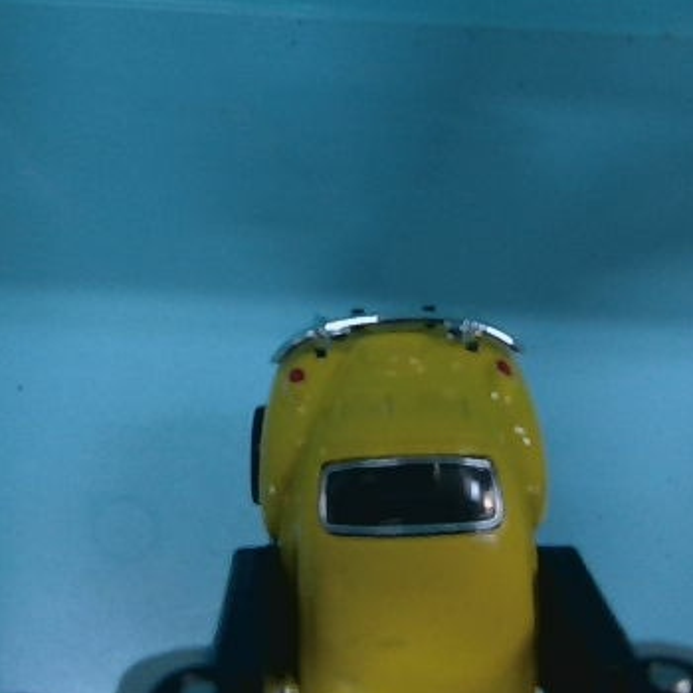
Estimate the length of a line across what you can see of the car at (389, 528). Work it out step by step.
True size ≈ 4.1 cm
Edges: (266, 528), (535, 528)
Size in the image = 535 - 266 = 269 px
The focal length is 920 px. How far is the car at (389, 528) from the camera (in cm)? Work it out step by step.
Depth = focal length * true size / size in the image = 920 * 4.1 / 269 = 14.0 cm
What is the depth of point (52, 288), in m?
0.197
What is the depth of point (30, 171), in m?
0.194
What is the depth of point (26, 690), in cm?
20.9
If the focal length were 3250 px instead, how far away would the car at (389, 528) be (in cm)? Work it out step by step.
Depth = focal length * true size / size in the image = 3250 * 4.1 / 269 = 49.5 cm
